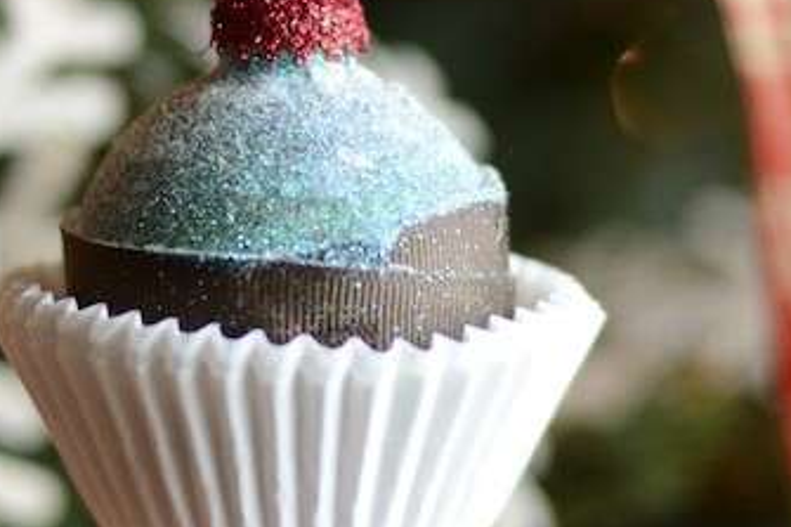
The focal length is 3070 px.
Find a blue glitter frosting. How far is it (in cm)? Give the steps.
Position in the image: (279, 166)
Edges: (95, 180), (492, 171)
Span in the image = sqrt((492 - 95)**2 + (180 - 171)**2) = 397 px
Actual span ~ 5.2 cm
Distance = focal length * actual span / span in the image = 3070 * 5.2 / 397 = 40.2 cm
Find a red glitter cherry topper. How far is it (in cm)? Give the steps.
Position in the image: (289, 10)
Edges: (213, 12), (362, 10)
Span in the image = sqrt((362 - 213)**2 + (12 - 10)**2) = 149 px
Actual span ~ 2.0 cm
Distance = focal length * actual span / span in the image = 3070 * 2.0 / 149 = 41.2 cm
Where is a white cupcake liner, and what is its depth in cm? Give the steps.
Position in the image: (293, 426)
Edges: (48, 426), (544, 431)
Span in the image = sqrt((544 - 48)**2 + (431 - 426)**2) = 496 px
Actual span ~ 6.5 cm
Distance = focal length * actual span / span in the image = 3070 * 6.5 / 496 = 40.2 cm
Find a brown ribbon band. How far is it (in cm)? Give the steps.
Position in the image: (315, 294)
Edges: (69, 289), (508, 280)
Span in the image = sqrt((508 - 69)**2 + (289 - 280)**2) = 439 px
Actual span ~ 5.7 cm
Distance = focal length * actual span / span in the image = 3070 * 5.7 / 439 = 39.9 cm
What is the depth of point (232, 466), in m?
0.401
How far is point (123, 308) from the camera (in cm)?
40.4
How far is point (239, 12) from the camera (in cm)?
41.1
